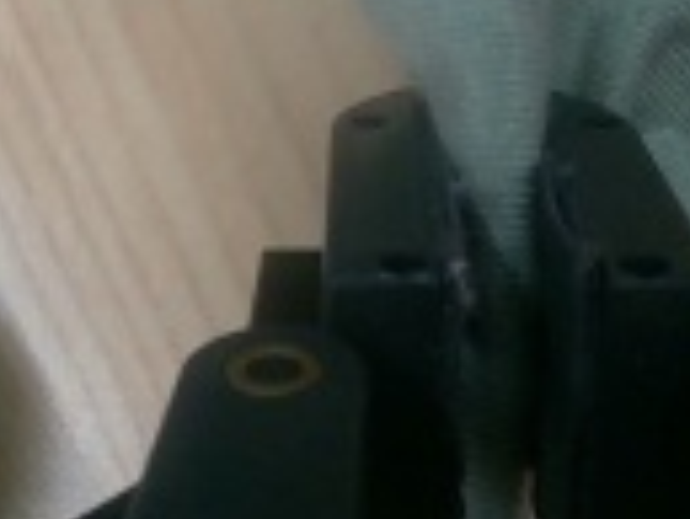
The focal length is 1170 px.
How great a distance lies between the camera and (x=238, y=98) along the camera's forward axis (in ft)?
0.503

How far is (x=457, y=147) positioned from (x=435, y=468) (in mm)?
28

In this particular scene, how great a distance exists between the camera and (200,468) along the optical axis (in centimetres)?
6.6

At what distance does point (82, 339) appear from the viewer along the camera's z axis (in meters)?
0.152

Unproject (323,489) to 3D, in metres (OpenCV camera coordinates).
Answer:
(-0.001, 0.012, 0.064)

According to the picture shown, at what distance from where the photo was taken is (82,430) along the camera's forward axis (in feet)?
0.500

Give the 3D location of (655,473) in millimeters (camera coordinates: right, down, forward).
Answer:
(21, 14, 81)

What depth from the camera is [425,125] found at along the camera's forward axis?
0.101 m

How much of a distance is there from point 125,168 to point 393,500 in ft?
0.269

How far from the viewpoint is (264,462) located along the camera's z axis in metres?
0.066

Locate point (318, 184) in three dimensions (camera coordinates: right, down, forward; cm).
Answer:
(-0.3, -1.0, 15.5)

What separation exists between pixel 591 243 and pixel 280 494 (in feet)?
0.099

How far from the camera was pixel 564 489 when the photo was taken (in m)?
0.083

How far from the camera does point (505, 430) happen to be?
93 millimetres

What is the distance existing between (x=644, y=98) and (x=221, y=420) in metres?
0.071

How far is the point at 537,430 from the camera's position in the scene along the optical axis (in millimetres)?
91
